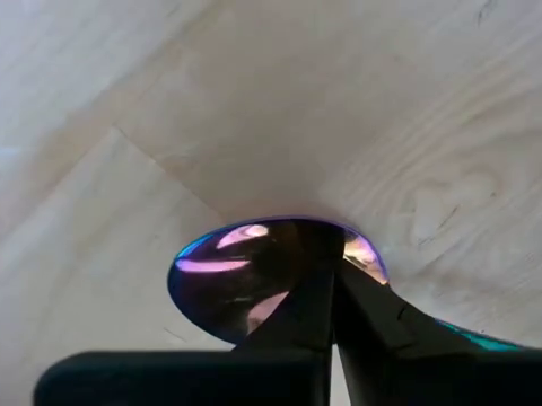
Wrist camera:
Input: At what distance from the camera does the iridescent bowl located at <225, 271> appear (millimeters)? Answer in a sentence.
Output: The iridescent bowl located at <225, 271> is at a depth of 102 mm.
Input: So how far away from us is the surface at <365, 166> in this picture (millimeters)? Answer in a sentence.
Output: From the lens, the surface at <365, 166> is about 94 mm away.
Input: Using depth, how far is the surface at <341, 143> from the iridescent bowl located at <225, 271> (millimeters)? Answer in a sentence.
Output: In the real scene, the surface at <341, 143> and the iridescent bowl located at <225, 271> are separated by 47 mm, point to point.
